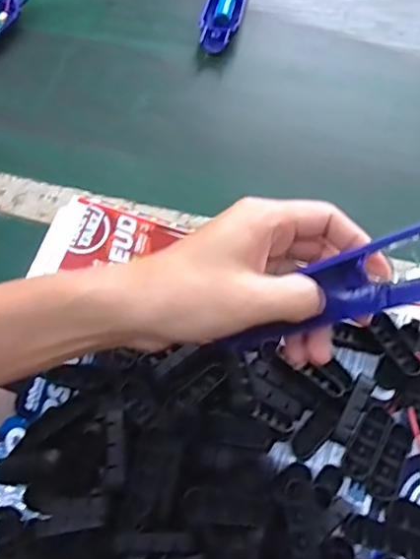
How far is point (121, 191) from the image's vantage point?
1.670ft

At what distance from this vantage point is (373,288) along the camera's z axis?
0.982 feet

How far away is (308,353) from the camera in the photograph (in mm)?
313

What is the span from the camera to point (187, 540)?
0.320m

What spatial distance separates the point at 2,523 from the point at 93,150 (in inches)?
12.53

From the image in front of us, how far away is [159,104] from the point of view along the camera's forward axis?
1.680 ft

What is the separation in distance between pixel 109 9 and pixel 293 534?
50.6 cm

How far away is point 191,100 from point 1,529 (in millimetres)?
382

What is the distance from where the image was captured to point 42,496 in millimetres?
345

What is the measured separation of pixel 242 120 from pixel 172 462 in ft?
1.053

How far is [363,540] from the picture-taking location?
351mm

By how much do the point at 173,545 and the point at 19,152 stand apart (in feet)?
1.189

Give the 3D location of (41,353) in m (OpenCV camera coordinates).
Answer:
(-0.090, 0.038, 0.290)

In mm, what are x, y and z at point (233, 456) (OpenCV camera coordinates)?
(12, 106, 356)

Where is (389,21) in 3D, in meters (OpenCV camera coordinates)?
(0.178, -0.262, 0.547)

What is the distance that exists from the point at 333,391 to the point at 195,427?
95mm

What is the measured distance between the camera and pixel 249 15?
538mm

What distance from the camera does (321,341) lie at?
311 mm
